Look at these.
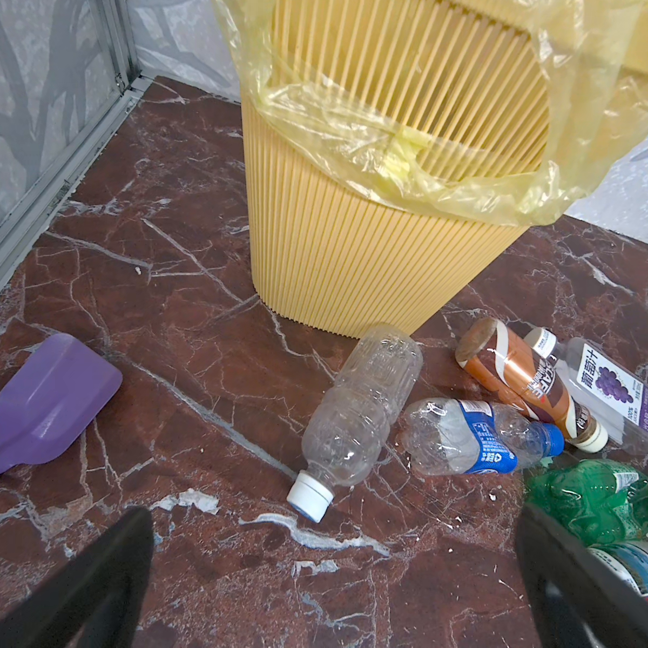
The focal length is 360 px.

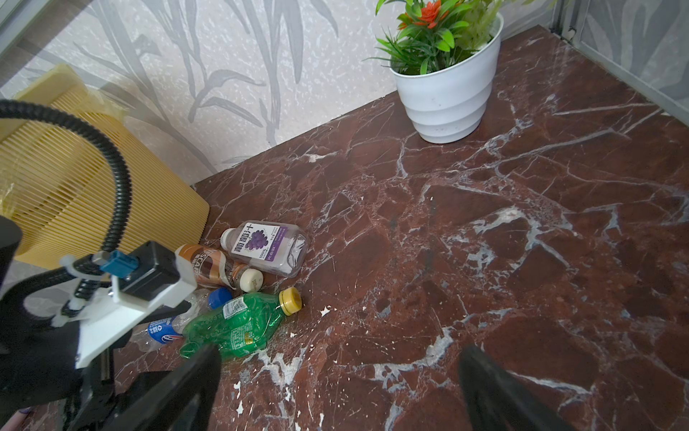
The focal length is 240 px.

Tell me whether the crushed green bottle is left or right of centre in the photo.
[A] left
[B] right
[A]
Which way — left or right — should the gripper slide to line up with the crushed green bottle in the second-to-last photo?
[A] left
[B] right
[B]
